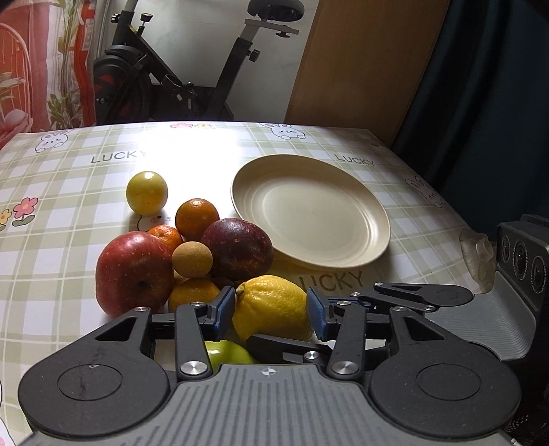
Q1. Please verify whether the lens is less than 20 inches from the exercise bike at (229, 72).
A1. no

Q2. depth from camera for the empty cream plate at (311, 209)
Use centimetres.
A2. 30.8 centimetres

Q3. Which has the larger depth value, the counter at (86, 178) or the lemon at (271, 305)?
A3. the counter

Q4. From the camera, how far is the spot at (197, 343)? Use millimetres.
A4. 71 millimetres

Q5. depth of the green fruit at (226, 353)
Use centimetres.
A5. 14.4 centimetres

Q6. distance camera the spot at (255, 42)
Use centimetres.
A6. 101.0 centimetres

